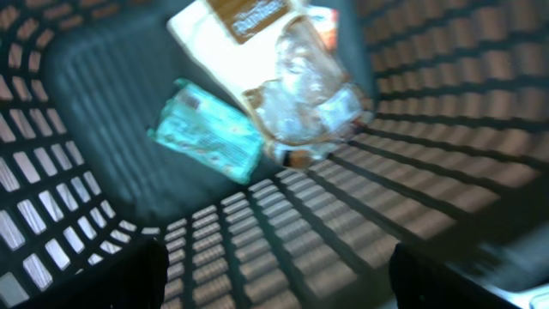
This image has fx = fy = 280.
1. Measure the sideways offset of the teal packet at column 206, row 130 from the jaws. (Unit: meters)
0.077 meters to the left.
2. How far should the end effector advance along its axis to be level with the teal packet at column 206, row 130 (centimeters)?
22.2 centimeters.
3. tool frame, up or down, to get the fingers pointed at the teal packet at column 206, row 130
Down.
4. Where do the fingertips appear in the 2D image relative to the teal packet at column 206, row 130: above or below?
Below.
